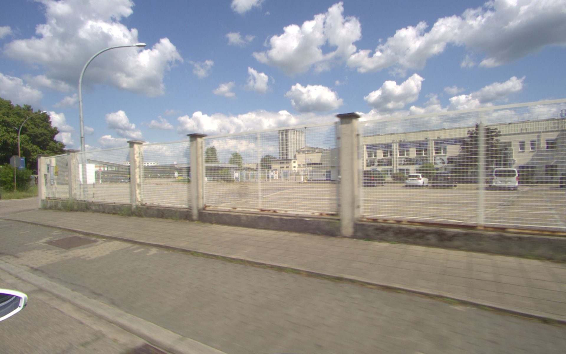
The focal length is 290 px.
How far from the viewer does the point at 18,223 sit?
9.59 metres

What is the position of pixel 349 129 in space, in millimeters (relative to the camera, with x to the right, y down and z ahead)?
(1311, -1013, 5711)

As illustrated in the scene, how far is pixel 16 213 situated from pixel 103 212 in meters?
4.52

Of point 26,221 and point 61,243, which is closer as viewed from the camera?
point 61,243

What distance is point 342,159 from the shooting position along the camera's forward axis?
581 cm

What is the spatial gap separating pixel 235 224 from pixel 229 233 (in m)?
0.65

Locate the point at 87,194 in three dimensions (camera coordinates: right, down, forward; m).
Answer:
(-7.91, 0.47, 11.68)

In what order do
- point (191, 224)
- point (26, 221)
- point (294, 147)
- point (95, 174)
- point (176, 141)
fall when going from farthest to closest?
1. point (95, 174)
2. point (26, 221)
3. point (176, 141)
4. point (191, 224)
5. point (294, 147)

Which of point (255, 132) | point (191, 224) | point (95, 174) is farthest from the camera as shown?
point (95, 174)

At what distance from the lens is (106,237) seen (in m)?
7.04

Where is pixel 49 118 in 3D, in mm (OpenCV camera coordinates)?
(-39848, -10464, 49439)

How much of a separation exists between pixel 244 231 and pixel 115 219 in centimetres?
503

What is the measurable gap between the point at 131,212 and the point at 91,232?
2370 mm

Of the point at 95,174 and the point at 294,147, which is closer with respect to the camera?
the point at 294,147

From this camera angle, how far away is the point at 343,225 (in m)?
5.82

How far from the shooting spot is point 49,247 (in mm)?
6520

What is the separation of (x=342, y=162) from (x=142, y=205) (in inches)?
279

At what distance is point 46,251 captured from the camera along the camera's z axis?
20.3ft

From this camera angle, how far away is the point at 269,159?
693 cm

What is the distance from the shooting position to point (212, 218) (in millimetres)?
7824

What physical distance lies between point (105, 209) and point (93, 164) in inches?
153

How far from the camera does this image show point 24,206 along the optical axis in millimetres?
15128

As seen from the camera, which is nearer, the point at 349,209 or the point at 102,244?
the point at 349,209
